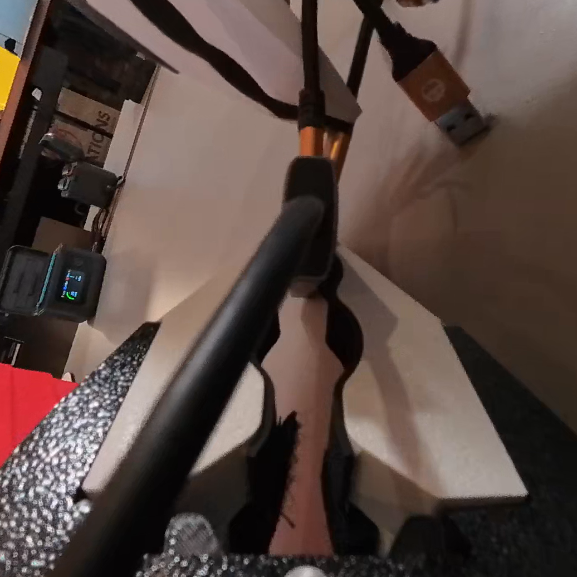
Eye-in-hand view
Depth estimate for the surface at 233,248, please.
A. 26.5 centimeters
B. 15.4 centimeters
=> A. 26.5 centimeters
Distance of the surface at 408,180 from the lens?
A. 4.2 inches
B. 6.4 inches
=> B. 6.4 inches
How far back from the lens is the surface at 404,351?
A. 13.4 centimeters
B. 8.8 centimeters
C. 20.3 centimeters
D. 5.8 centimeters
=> B. 8.8 centimeters
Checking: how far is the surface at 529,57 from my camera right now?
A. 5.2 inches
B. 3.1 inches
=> A. 5.2 inches
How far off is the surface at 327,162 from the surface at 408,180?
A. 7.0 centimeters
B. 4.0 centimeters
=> A. 7.0 centimeters
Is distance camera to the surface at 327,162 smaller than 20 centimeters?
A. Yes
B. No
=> A. Yes
